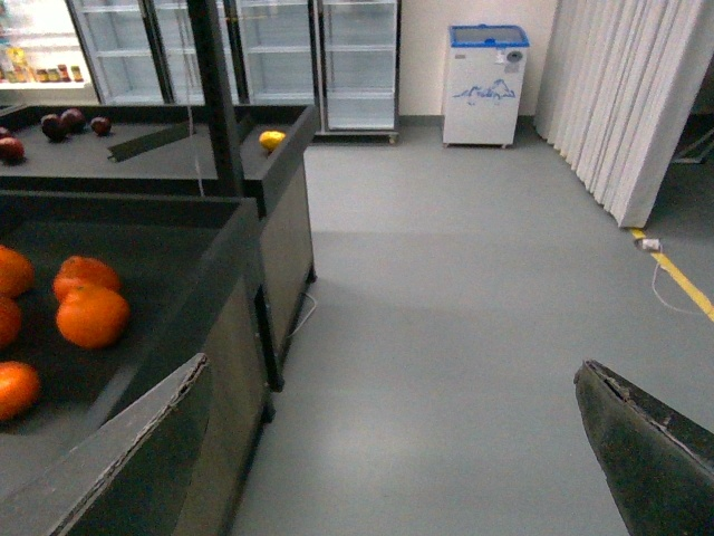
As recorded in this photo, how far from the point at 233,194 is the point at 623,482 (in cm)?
94.0

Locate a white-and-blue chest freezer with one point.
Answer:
(482, 84)

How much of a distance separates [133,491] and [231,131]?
91.0 cm

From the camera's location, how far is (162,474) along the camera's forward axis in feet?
0.260

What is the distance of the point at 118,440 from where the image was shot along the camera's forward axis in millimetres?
71

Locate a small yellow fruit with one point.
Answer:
(272, 139)

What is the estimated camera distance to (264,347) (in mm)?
1144

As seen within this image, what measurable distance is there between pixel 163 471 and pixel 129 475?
0.035 feet

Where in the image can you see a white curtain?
[625, 101]

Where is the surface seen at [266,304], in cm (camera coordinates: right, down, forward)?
(-22.5, 7.6, 109.7)

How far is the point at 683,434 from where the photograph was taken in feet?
0.243

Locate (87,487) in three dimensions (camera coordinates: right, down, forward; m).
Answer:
(-0.038, 0.030, 0.062)

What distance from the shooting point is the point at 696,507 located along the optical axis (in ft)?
0.228

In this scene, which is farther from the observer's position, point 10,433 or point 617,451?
point 10,433

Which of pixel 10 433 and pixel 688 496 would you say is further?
pixel 10 433

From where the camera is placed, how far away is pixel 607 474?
90 millimetres

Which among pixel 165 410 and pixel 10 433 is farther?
pixel 10 433

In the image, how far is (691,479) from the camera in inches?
2.76

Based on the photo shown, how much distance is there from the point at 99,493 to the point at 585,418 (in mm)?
94

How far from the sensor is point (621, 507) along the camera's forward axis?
0.086 meters
